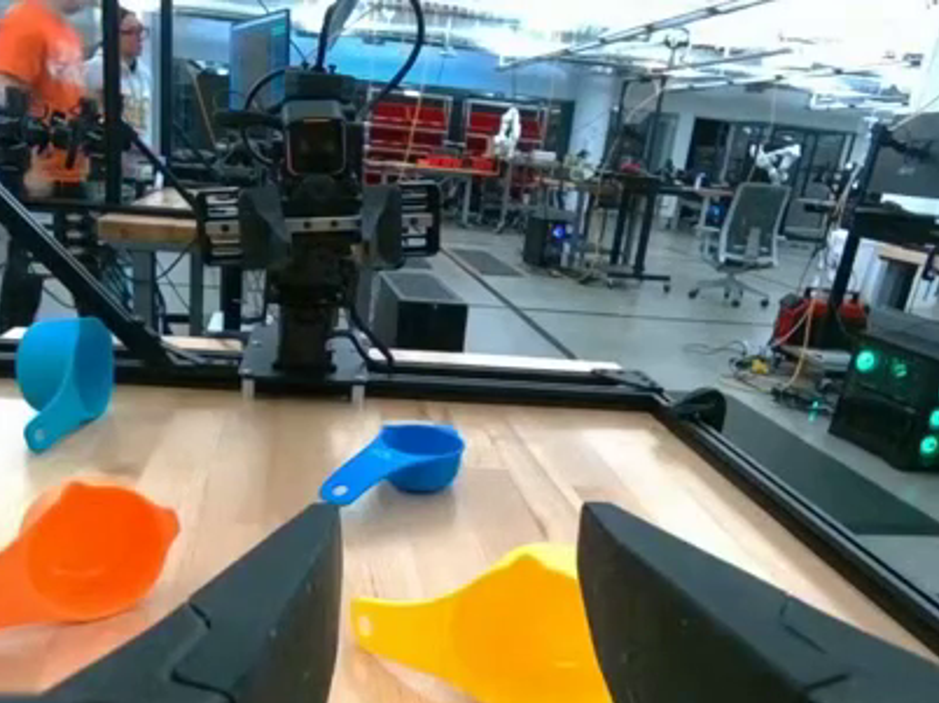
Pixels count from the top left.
Rebuilding this photo as paper cutout layers, should the handle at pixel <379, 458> be placed in front of the yellow cup at pixel <494, 638>? Answer: no
If a tool must reach the orange measuring cup at pixel <78, 568> from the side not facing the handle, is that right or left, from the camera's view? Answer: left
Which direction should the handle be nudged, right or left, to bring it sideways toward the orange measuring cup at pixel <78, 568> in the picture? Answer: left
Which of the yellow cup at pixel <494, 638> or the handle leaves more empty space between itself and the top of the image? Answer: the yellow cup
Under the convention that brightness falls off with distance from the lens in a depth image, which object shows up more dimly, the yellow cup at pixel <494, 638> or the handle? Answer: the handle
